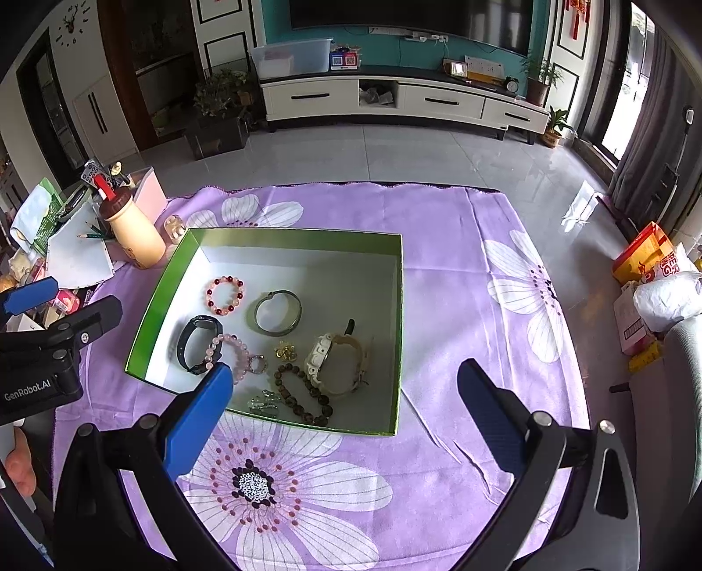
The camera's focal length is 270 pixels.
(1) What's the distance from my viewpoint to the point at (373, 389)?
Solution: 10.4 in
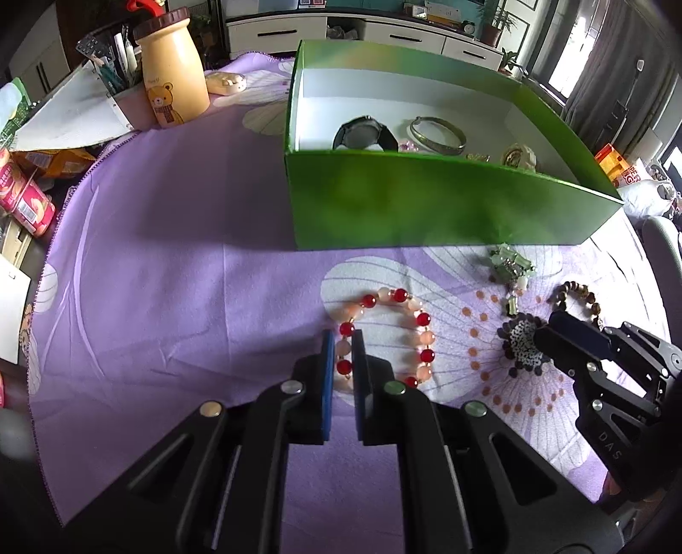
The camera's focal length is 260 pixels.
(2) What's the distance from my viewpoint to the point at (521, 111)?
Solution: 9.0 in
